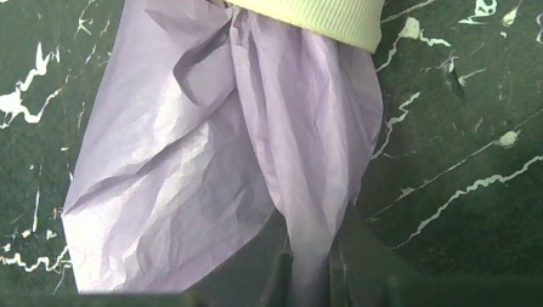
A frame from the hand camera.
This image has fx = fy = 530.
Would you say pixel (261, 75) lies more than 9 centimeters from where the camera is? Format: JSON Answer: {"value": true}
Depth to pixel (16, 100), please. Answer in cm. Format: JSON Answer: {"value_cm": 23.5}
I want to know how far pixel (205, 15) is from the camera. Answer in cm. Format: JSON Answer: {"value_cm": 12.9}
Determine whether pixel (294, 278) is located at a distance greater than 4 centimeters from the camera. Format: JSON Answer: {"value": true}
